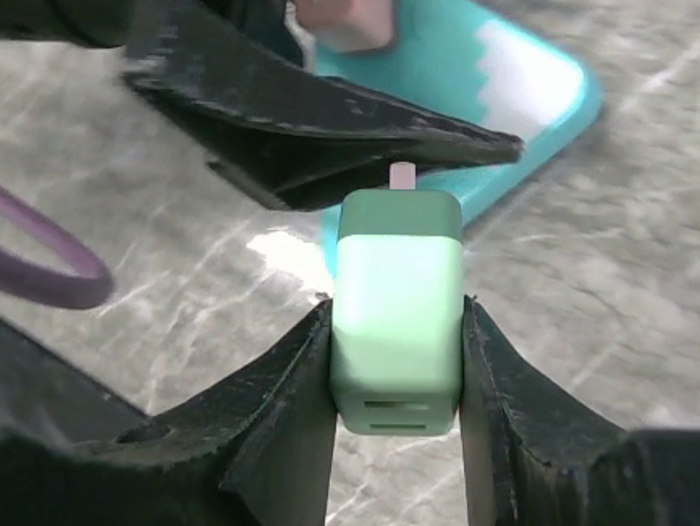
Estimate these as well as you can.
In this image, the depth of the surface at (560, 169) is roughly 0.27 meters.
The distance from the camera to the surface at (149, 352) is 0.35 meters.
A string stretched from the surface at (5, 99) to the surface at (104, 120) would measure 0.07 meters.
Of the two, the surface at (104, 120) and the surface at (144, 86), the farther is the surface at (104, 120).
